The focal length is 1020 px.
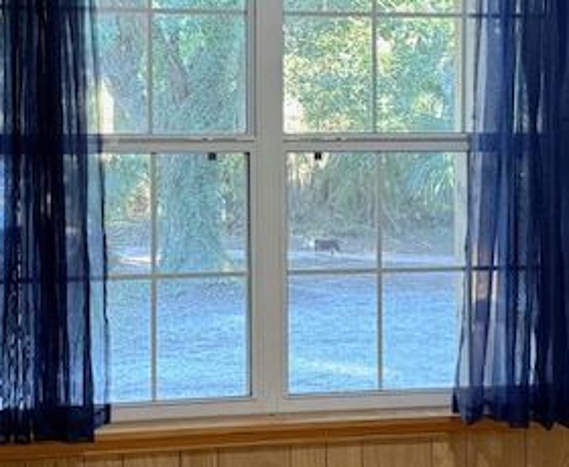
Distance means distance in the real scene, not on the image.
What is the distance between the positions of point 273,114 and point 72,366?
0.90 m

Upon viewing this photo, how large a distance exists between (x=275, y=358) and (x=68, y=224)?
2.45 feet

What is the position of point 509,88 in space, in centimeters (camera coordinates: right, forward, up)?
(62, 288, 41)

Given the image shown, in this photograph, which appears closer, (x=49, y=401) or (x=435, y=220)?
(x=49, y=401)

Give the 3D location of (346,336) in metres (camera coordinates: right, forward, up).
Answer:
(0.18, 3.00, -0.30)

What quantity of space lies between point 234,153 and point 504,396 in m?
1.02

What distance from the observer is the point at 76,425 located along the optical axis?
2.59 meters

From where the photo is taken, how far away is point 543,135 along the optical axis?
2892mm

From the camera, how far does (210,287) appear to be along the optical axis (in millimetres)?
2887

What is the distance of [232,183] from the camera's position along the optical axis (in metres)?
2.89

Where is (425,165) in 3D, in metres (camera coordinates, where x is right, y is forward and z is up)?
(0.41, 3.03, 0.20)

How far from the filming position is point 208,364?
2.90 metres

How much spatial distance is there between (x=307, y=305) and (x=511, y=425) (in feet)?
2.14

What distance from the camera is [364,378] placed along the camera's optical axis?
3027mm

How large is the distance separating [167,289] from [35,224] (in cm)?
47

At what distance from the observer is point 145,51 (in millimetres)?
2787

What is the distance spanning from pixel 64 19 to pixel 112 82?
0.89 feet

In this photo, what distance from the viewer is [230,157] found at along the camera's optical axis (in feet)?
9.45

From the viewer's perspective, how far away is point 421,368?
3068 millimetres
